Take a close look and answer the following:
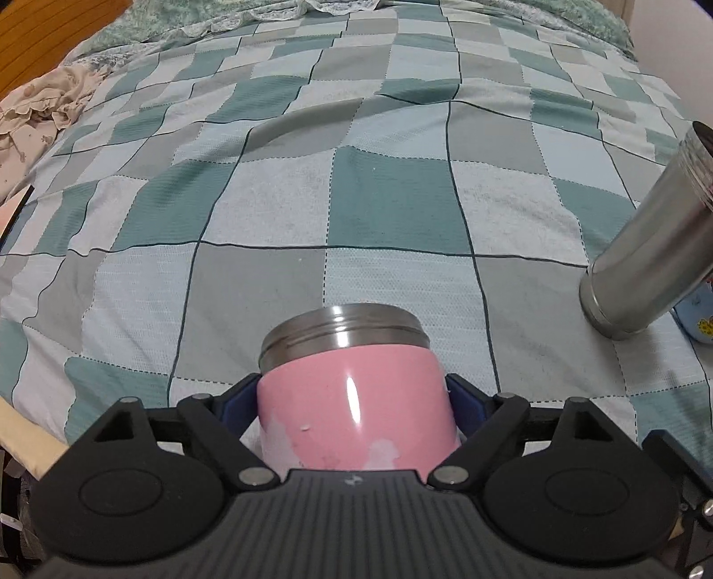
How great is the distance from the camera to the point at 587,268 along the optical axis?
20.8cm

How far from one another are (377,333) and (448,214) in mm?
155

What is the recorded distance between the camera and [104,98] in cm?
47.1

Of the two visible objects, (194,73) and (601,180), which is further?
(194,73)

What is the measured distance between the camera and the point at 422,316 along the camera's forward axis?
20.1 centimetres

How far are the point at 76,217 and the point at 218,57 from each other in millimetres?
407

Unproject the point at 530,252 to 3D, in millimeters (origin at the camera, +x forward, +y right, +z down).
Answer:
(219, 128, -32)

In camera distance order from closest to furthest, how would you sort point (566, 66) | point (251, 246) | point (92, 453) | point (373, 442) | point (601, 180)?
point (92, 453), point (373, 442), point (251, 246), point (601, 180), point (566, 66)

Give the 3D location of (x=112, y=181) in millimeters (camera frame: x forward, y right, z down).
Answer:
(290, -279, -133)

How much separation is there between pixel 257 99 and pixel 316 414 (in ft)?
1.29

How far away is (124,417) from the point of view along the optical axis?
3.00 inches

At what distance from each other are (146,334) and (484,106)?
398mm

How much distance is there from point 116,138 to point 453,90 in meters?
0.48

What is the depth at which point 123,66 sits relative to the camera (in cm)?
52.3

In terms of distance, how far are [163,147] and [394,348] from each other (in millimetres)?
375

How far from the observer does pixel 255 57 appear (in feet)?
1.43

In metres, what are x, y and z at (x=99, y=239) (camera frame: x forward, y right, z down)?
(0.249, -0.249, -0.056)

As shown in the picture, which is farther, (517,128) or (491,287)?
(517,128)

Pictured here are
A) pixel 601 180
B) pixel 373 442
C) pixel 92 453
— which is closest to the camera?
pixel 92 453

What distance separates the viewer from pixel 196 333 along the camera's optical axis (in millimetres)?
203

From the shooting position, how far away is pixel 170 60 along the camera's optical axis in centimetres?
49.3

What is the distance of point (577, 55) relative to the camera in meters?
0.43

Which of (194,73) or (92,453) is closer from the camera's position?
(92,453)
